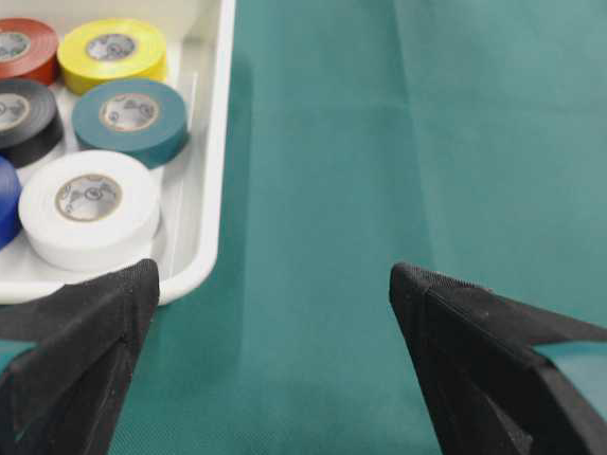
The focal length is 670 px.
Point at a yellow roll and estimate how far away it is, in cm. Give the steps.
Position in the image: (115, 48)
Endpoints: (60, 62), (164, 43)
Apparent size = √((164 - 60)² + (62 - 43)²) = 106 px
Real size ≈ 7.3 cm
Distance from the camera = focal length · real size / apparent size = 670 · 7.3 / 106 = 46.1 cm
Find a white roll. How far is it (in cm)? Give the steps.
Position in the image: (90, 205)
Endpoints: (19, 211), (159, 211)
Apparent size = 159 - 19 = 140 px
Real size ≈ 7.7 cm
Distance from the camera = focal length · real size / apparent size = 670 · 7.7 / 140 = 36.9 cm
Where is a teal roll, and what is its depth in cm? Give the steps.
Position in the image: (132, 116)
Endpoints: (78, 102), (188, 135)
Apparent size = √((188 - 78)² + (135 - 102)²) = 115 px
Real size ≈ 7.5 cm
Distance from the camera = focal length · real size / apparent size = 670 · 7.5 / 115 = 43.7 cm
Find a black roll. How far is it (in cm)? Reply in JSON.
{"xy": [7, 116], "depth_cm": 45.1}
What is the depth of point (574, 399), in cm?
8.7
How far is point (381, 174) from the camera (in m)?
0.42
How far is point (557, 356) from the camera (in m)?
0.09
